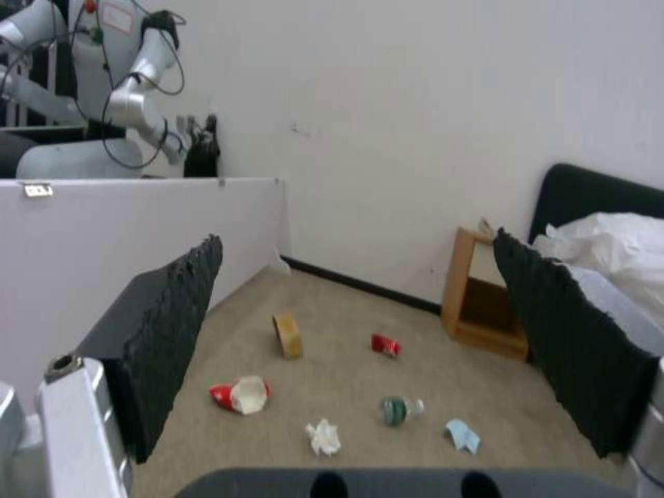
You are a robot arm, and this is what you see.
As for pixel (340, 250) and pixel (247, 346), the farther away is pixel (340, 250).
The distance between the lens and pixel (635, 34) is 181 cm.
In terms of distance to the camera, between pixel (316, 194) and pixel (454, 348) the larger belongs to pixel (316, 194).
Between pixel (285, 332) and pixel (509, 205), the one closer to the camera is pixel (285, 332).
The vector from pixel (635, 34) to pixel (454, 348) has a length of 161 cm.
